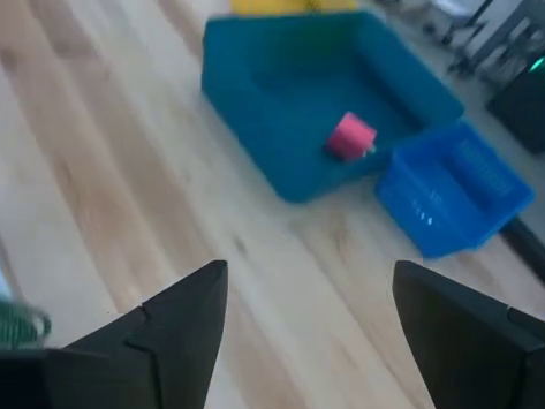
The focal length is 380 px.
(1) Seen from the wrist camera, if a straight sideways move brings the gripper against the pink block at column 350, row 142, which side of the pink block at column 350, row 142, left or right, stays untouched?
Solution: right
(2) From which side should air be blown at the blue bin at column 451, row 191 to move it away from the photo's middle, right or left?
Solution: left
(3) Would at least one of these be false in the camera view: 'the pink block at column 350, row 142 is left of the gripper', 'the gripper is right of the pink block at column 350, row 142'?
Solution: yes
